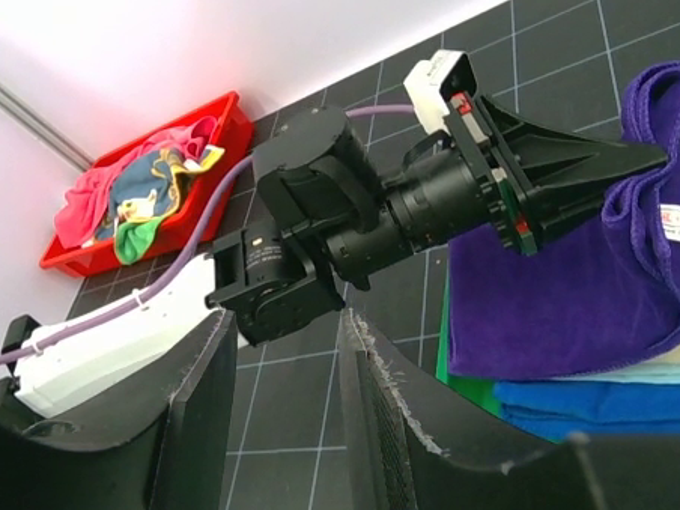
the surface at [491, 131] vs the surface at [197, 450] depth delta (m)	0.28
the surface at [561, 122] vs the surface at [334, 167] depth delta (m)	0.31
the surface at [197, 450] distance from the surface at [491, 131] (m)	0.33
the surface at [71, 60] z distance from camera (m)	1.04
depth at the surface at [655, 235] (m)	0.32
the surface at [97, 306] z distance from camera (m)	1.03
